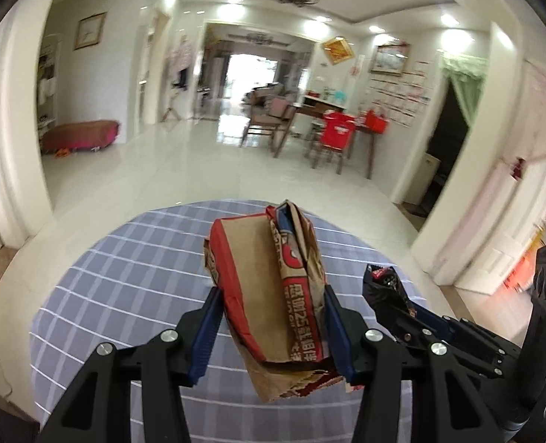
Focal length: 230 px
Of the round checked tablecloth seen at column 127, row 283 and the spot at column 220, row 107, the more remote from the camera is the spot at column 220, row 107.
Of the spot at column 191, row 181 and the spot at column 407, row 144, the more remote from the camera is the spot at column 407, row 144.
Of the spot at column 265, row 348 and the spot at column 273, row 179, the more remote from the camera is the spot at column 273, row 179.
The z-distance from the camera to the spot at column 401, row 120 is 7.7 feet.
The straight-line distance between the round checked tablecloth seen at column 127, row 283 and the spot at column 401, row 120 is 10.2 feet.
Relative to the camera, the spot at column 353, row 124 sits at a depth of 7.9 feet.
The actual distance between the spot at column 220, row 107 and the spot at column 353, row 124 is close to 9.6 feet.
